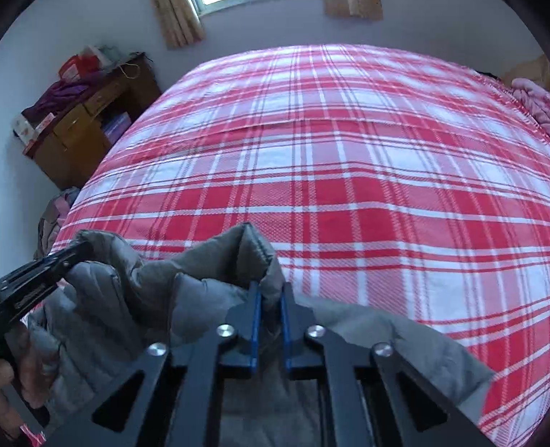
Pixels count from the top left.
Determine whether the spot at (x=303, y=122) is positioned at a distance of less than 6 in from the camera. no
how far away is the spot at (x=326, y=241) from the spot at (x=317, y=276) 1.2 in
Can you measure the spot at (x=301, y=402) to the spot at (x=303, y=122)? 11.6 in
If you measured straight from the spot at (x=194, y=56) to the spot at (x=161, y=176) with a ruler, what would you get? 70.4 in
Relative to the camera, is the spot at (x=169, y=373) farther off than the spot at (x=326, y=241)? no
